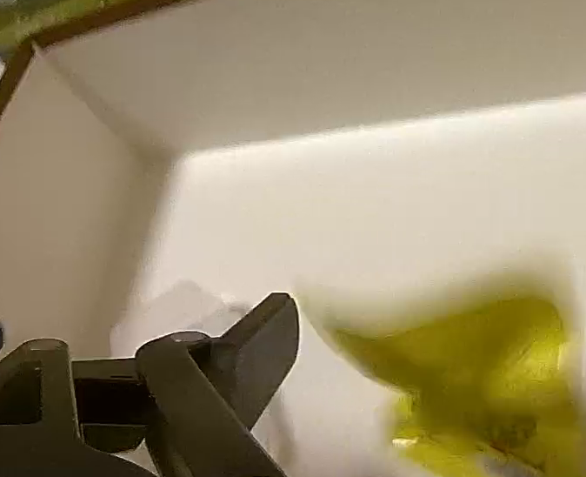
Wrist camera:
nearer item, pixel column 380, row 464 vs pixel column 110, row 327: pixel column 380, row 464
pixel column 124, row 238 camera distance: 38.3 centimetres
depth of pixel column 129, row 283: 36.3 centimetres
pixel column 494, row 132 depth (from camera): 29.8 centimetres
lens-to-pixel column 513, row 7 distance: 24.4 centimetres
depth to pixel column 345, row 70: 30.0 centimetres
